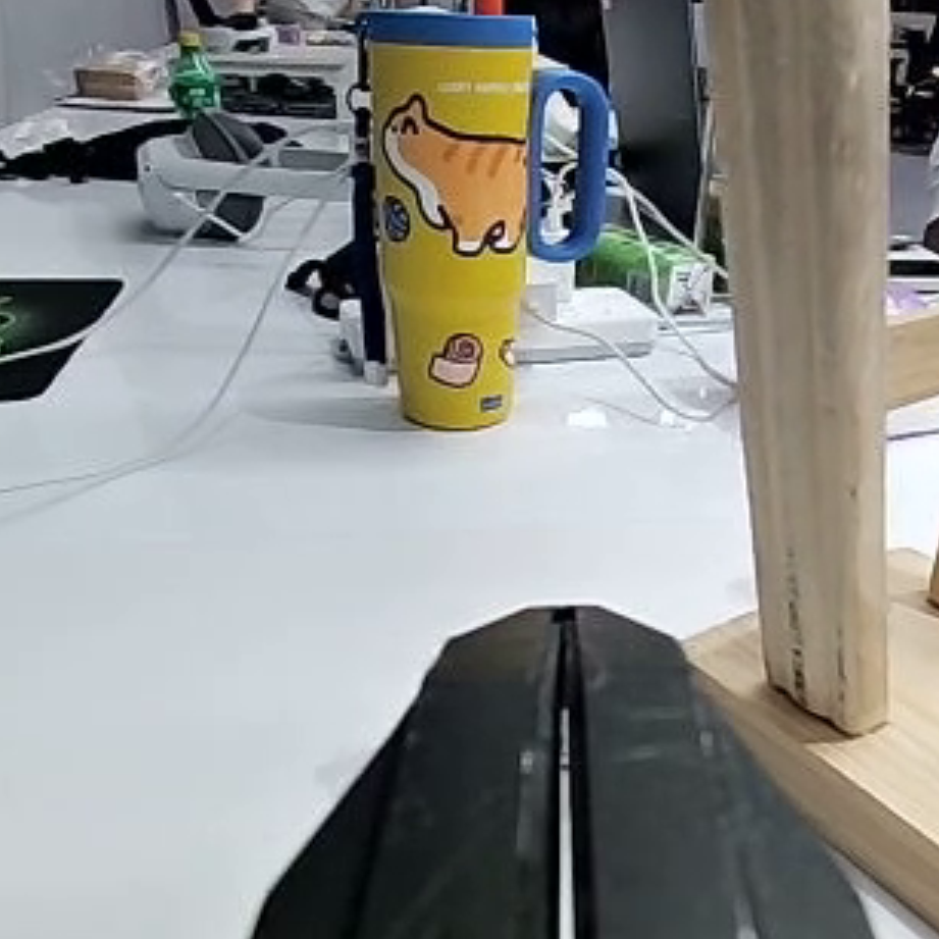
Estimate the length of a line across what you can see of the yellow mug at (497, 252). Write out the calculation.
True span ~ 20.1 cm
Opposite edges: (483, 17), (507, 417)
Apparent span = sqrt((507 - 483)**2 + (417 - 17)**2) = 401 px
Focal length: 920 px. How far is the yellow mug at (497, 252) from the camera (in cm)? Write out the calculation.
Distance = focal length * true span / apparent span = 920 * 20.1 / 401 = 46.1 cm
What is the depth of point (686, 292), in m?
0.726
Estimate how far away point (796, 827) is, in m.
0.066
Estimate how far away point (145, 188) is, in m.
0.863
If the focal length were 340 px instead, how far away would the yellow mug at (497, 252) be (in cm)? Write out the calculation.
Distance = focal length * true span / apparent span = 340 * 20.1 / 401 = 17.0 cm
